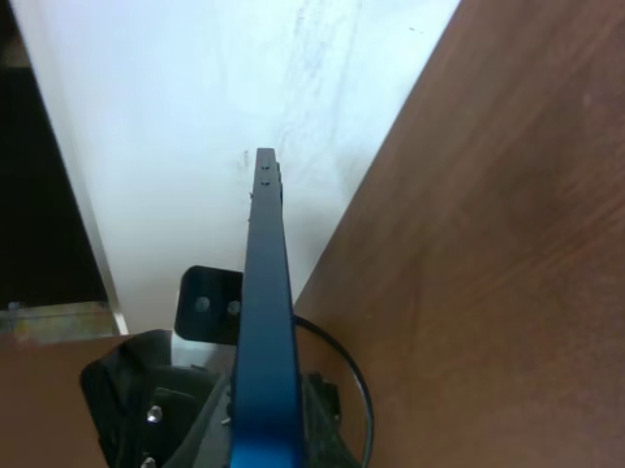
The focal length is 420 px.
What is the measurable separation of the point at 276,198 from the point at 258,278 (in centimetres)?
4.3

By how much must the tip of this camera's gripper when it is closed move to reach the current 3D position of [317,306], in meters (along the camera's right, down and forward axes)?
(0.016, 0.103, 0.718)

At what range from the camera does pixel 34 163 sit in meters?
0.96

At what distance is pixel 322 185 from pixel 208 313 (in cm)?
38.3

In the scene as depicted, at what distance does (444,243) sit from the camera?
438 millimetres

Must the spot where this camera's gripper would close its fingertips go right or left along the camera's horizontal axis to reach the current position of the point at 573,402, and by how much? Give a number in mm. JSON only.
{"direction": "right", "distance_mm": 190}

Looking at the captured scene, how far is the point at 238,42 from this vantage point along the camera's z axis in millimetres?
383

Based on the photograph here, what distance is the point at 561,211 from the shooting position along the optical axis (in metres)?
0.31

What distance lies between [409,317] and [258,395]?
1.482 feet

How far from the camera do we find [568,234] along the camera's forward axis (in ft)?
1.01

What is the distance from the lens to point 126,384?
270 mm

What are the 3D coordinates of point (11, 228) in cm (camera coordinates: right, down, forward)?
(-69.7, -1.3, 91.4)

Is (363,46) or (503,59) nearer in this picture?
(503,59)

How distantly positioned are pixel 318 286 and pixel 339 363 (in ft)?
0.51

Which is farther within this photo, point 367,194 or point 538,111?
point 367,194

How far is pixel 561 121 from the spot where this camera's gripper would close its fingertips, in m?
0.30

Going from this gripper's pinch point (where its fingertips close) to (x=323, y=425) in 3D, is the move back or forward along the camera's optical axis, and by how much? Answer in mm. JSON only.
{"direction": "back", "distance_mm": 28}

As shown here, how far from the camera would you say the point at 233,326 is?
0.24 metres

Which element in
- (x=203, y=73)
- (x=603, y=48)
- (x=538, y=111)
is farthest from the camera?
(x=203, y=73)

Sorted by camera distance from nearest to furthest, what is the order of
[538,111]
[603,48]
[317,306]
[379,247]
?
[603,48] → [538,111] → [379,247] → [317,306]

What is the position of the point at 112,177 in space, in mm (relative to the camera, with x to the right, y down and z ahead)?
(-245, -69, 497)

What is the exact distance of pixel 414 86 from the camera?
477 mm

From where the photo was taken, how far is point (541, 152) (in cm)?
32.7

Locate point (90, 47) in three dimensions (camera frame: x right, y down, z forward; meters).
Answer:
(-0.196, -0.165, 0.354)

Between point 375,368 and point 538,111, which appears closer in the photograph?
point 538,111

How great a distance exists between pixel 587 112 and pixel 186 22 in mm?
313

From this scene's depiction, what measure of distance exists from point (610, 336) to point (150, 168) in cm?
46.3
